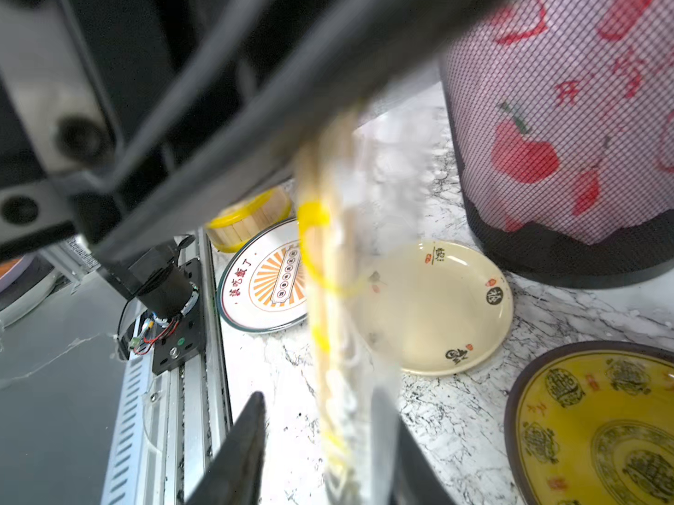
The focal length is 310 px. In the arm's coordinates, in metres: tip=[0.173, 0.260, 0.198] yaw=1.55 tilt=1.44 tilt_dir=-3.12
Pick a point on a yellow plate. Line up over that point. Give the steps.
Yellow plate: pixel (637, 433)
Where the gripper would land: (319, 408)
Offset right in the image ≈ 0.152 m
Offset up in the image ≈ 0.047 m (measured in the arm's xy plane; from this camera angle, the point appears below the landing spot)
Image right, in the arm's axes = (cos(yaw), sin(yaw)) = (cos(1.55), sin(1.55)) = (0.021, 1.000)
Image up, in the arm's axes = (-sin(yaw), cos(yaw)) = (-1.000, 0.021)
Move = offset right × image right + offset up × image up = 0.152 × (0.021, 1.000) + 0.047 × (-1.000, 0.021) = (-0.044, 0.153) m
Goal = tip + move = (0.173, 0.260) + (-0.044, 0.153) = (0.129, 0.413) m
Distance to move = √((-0.044)² + 0.153²) = 0.159 m
Already lined up (within 0.02 m)? 0.159 ≥ 0.02, so no
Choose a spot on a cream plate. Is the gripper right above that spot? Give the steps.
Cream plate: pixel (440, 299)
Where the gripper would land: (319, 408)
Offset right in the image ≈ 0.070 m
Offset up in the image ≈ 0.180 m
Image right, in the arm's axes = (cos(yaw), sin(yaw)) = (cos(1.55), sin(1.55)) = (0.021, 1.000)
Image up, in the arm's axes = (-sin(yaw), cos(yaw)) = (-1.000, 0.021)
Move = offset right × image right + offset up × image up = 0.070 × (0.021, 1.000) + 0.180 × (-1.000, 0.021) = (-0.179, 0.074) m
Goal = tip + move = (0.173, 0.260) + (-0.179, 0.074) = (-0.006, 0.334) m
Distance to move = √((-0.179)² + 0.074²) = 0.194 m
Lined up (within 0.02 m)? 0.194 ≥ 0.02, so no
